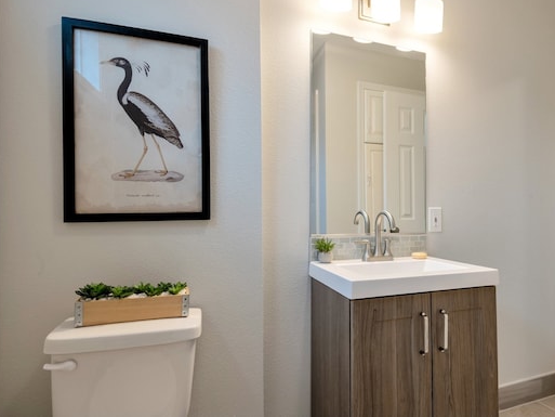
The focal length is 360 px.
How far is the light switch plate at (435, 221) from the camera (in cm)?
186.4
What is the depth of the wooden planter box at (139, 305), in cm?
114.1
